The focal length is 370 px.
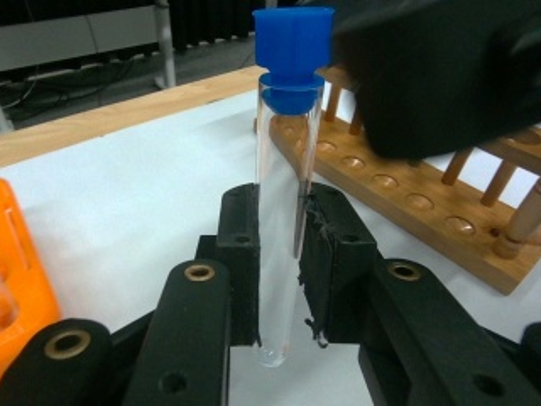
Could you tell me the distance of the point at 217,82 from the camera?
19.19 inches

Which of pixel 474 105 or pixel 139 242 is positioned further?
pixel 139 242

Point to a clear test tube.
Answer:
(284,229)

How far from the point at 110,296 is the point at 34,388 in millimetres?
174

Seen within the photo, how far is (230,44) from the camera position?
232.5 cm

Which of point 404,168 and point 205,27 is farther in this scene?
point 205,27

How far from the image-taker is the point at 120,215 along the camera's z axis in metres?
0.256

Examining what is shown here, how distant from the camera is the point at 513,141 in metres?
0.204

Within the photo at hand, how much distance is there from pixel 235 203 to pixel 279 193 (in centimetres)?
1.7

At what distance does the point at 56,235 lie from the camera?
236mm

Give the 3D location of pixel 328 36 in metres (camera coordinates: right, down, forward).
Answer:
(0.010, -0.029, 0.065)

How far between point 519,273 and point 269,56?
9.03 inches

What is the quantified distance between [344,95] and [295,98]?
0.383m

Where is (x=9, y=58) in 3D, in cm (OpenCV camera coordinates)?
(-97.4, -54.0, 129.6)

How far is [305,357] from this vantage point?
190 mm

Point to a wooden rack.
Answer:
(430,190)

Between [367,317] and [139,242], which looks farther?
[139,242]

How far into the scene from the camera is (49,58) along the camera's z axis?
1392mm

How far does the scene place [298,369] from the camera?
185 millimetres
